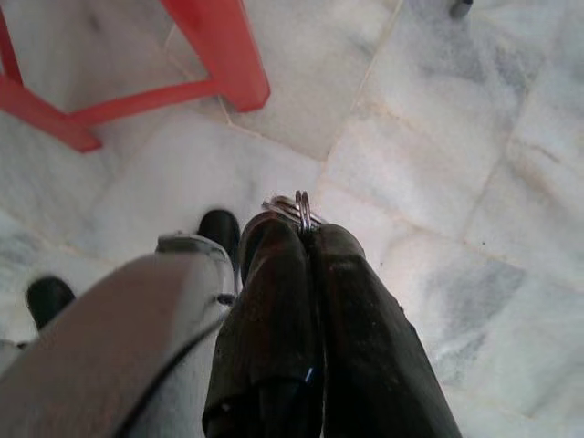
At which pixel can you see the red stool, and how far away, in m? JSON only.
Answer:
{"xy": [224, 55], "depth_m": 0.405}

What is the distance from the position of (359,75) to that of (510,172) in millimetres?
324

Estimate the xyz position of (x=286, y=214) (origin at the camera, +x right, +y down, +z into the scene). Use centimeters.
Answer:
(-0.1, 0.0, 9.7)

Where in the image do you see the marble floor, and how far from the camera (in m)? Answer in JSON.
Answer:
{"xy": [456, 155], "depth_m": 0.648}

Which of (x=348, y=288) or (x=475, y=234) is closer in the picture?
(x=348, y=288)

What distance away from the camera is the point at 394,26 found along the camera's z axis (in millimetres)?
627

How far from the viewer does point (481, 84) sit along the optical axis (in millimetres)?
644

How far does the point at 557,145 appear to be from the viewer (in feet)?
2.173

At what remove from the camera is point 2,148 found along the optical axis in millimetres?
598

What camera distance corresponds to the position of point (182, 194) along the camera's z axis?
0.616m

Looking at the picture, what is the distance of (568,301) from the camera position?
0.678 m

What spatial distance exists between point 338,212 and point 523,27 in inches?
18.14

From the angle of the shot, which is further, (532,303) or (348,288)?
(532,303)

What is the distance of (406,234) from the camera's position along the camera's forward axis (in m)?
0.648

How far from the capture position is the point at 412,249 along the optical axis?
65.1 cm

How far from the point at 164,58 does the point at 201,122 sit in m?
0.116

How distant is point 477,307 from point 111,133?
708 mm

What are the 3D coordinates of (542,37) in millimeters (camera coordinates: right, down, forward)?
(445, -312, 646)

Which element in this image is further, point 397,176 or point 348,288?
point 397,176
